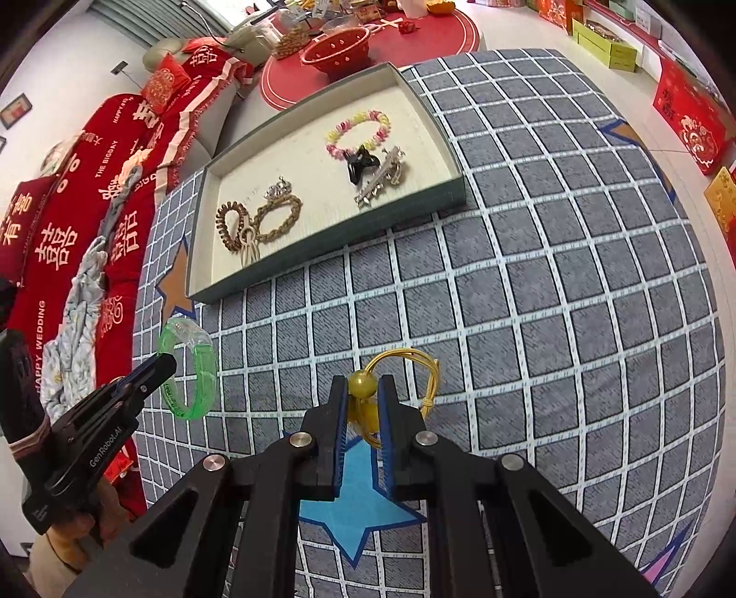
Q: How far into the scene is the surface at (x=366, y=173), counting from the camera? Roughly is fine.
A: About 24 cm.
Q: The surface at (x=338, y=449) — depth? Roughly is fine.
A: Maybe 7 cm.
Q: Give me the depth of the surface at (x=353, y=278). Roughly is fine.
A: About 22 cm.
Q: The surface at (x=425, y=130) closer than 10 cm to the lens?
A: Nope.
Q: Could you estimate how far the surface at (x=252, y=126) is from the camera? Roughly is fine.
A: Looks like 137 cm.
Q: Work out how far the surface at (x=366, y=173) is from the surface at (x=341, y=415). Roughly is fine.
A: Close to 22 cm.
